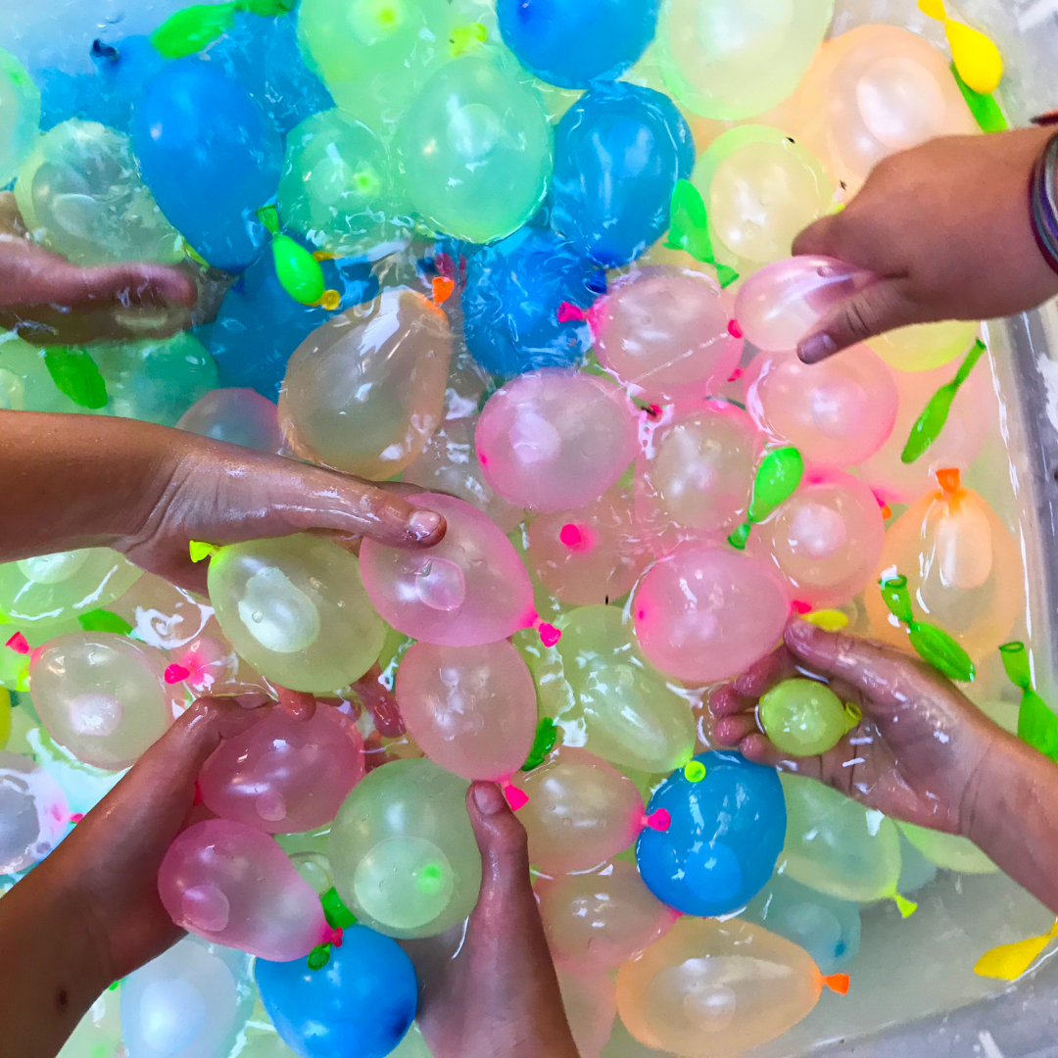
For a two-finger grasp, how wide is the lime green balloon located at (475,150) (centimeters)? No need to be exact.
Around 6 centimetres, I'd say.
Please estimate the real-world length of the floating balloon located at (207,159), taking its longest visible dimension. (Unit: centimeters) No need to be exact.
It's 9 centimetres long.
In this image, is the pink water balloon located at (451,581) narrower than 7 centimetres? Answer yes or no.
Yes.
